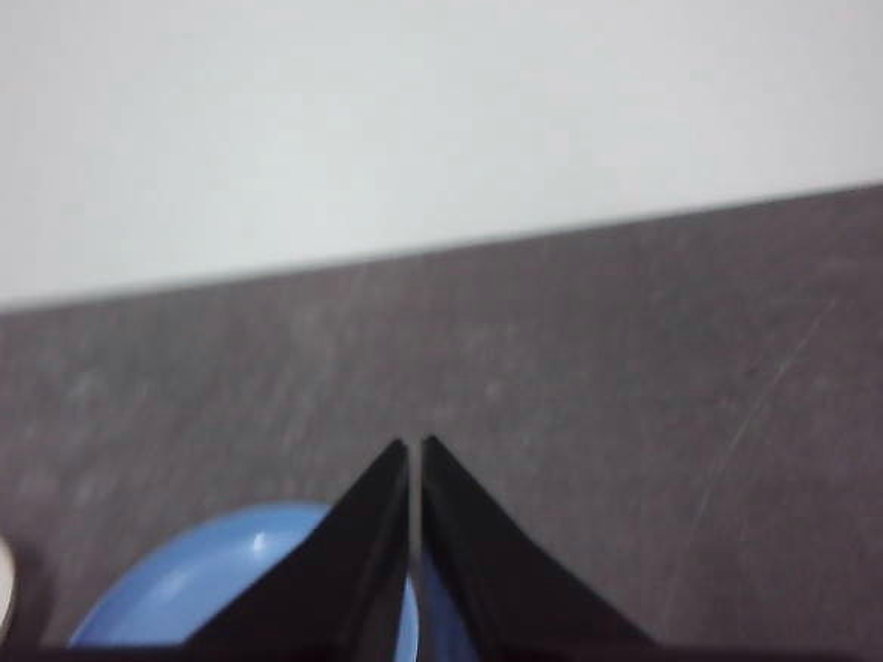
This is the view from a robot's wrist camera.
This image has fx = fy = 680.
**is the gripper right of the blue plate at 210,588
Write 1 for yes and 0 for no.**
1

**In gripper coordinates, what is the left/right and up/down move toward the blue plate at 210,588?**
left by 12.3 centimetres, down by 24.7 centimetres

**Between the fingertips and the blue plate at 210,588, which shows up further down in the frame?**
the blue plate at 210,588

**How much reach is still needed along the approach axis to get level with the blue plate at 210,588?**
22.3 centimetres

